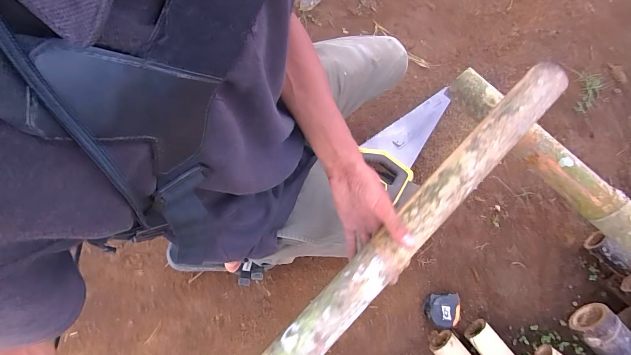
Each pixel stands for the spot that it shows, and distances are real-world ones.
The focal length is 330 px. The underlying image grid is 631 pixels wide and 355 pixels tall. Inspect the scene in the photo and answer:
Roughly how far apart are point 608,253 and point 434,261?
38.4cm

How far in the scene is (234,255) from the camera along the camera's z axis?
487 millimetres

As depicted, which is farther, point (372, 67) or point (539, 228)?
point (539, 228)

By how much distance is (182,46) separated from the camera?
0.164m

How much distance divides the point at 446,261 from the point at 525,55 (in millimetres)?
716

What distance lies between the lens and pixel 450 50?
1.042m

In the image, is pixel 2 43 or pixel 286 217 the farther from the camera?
pixel 286 217

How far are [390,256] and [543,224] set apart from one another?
62.6 cm

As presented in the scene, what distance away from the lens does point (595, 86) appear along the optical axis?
0.990 meters

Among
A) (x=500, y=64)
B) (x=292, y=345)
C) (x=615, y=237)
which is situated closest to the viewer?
(x=292, y=345)

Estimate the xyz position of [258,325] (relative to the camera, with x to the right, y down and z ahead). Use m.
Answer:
(-0.125, 0.325, 0.731)

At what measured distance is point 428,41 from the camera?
1.059 m

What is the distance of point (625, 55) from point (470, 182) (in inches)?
41.62

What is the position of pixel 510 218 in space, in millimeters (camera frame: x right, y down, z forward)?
(485, 101, 828)

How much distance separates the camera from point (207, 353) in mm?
711

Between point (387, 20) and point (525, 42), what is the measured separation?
1.455 ft

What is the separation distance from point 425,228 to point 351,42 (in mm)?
452

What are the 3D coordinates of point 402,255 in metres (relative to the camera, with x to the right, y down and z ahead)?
(0.115, 0.103, 0.439)

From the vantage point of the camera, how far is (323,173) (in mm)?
561

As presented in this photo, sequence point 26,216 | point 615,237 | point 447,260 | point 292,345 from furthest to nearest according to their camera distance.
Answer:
point 447,260, point 615,237, point 292,345, point 26,216

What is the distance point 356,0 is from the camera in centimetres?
109.9

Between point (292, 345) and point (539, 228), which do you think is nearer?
point (292, 345)

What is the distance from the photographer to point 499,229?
0.818m
